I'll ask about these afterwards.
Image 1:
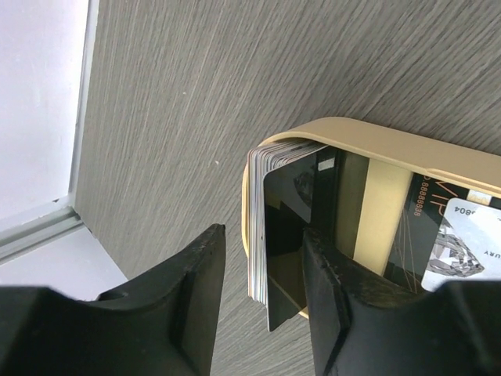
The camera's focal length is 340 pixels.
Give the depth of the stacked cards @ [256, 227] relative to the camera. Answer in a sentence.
Looking through the camera, the stacked cards @ [256, 227] are about 14.0 centimeters away.
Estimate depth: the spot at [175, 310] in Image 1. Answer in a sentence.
The distance from the camera to the spot at [175, 310] in Image 1 comes out to 6.9 centimeters.
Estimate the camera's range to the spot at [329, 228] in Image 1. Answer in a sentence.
Measured from the camera, the spot at [329, 228] in Image 1 is 17.2 centimeters away.
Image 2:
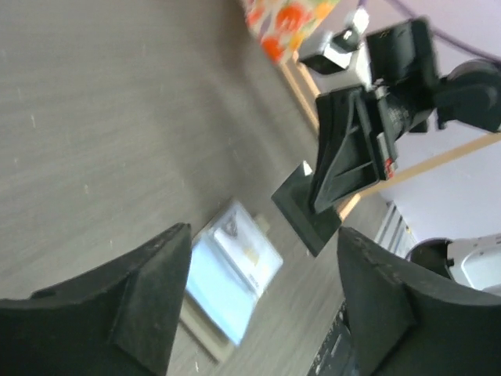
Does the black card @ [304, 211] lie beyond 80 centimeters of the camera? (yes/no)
no
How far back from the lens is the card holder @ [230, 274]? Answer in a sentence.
The picture puts the card holder @ [230, 274] at a depth of 36.2 centimeters.
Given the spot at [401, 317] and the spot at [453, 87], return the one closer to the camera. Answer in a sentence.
Of the spot at [401, 317] and the spot at [453, 87], the camera is closer to the spot at [401, 317].
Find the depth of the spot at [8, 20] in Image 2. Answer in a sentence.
The range from the camera to the spot at [8, 20] in Image 2 is 31.4 centimeters.
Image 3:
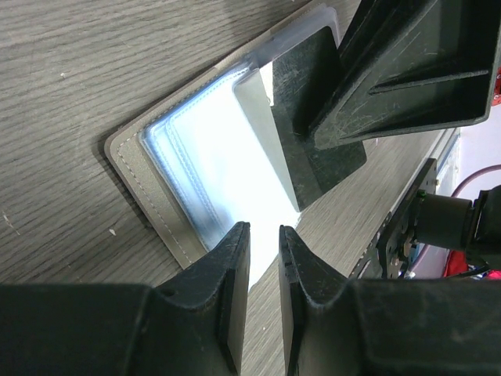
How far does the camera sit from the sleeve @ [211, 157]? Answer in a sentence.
The distance from the camera to the sleeve @ [211, 157] is 14.1 centimeters.
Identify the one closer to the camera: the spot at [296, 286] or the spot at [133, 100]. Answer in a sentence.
Of the spot at [296, 286] and the spot at [133, 100], the camera is closer to the spot at [296, 286].
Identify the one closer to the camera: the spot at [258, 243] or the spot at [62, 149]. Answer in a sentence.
Of the spot at [258, 243] and the spot at [62, 149], the shallower in depth is the spot at [62, 149].
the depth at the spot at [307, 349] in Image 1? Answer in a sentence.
The spot at [307, 349] in Image 1 is at a depth of 26.2 centimeters.
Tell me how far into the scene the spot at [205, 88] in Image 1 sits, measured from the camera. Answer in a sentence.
The range from the camera to the spot at [205, 88] in Image 1 is 22.9 centimeters.
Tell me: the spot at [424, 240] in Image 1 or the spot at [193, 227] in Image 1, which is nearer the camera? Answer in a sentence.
In the depth comparison of the spot at [424, 240] in Image 1 and the spot at [193, 227] in Image 1, the closer one is the spot at [424, 240] in Image 1.
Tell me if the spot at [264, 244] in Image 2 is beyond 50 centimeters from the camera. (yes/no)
no
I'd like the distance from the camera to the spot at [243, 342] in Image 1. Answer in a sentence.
The z-distance from the camera to the spot at [243, 342] in Image 1 is 32.0 centimeters.
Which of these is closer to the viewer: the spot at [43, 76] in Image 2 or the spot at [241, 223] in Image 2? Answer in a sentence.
Weighing the spot at [43, 76] in Image 2 against the spot at [241, 223] in Image 2 for camera distance, the nearer is the spot at [43, 76] in Image 2.
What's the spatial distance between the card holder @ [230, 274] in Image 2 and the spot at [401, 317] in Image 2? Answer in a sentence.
As the crow flies, the card holder @ [230, 274] in Image 2 to the spot at [401, 317] in Image 2 is 30.0 centimeters.
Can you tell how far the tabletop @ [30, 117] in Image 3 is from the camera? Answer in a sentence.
The distance from the camera to the tabletop @ [30, 117] in Image 3 is 9.9 centimeters.
